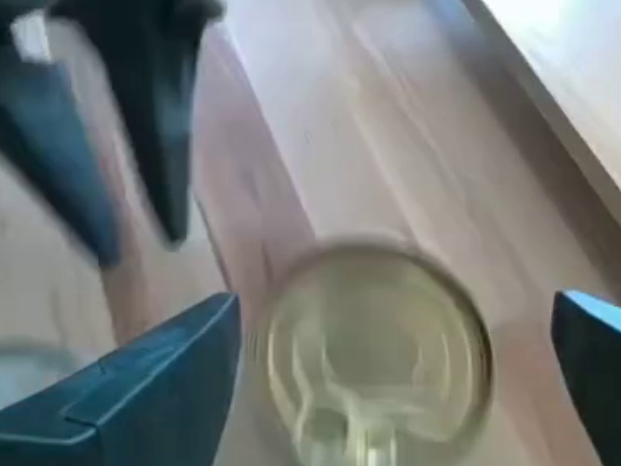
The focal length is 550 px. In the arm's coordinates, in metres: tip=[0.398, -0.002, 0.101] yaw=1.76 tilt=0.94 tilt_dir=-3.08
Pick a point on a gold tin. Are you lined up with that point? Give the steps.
Gold tin: at (370, 361)
Spot straight below the gripper: (337, 418)
Gap right in the image ≈ 0.012 m
Gap up in the image ≈ 0.020 m
Image right, in the arm's axes = (cos(yaw), sin(yaw)) = (cos(1.76), sin(1.76)) = (-0.188, 0.982)
Image up, in the arm's axes = (-sin(yaw), cos(yaw)) = (-0.982, -0.188)
Move = gap right × image right + gap up × image up = 0.012 × (-0.188, 0.982) + 0.020 × (-0.982, -0.188) = (-0.022, 0.008) m
Goal = tip + move = (0.398, -0.002) + (-0.022, 0.008) = (0.376, 0.006) m
Distance to move = √((-0.022)² + 0.008²) = 0.023 m
Lined up (within 0.02 m)? 0.023 ≥ 0.02, so no
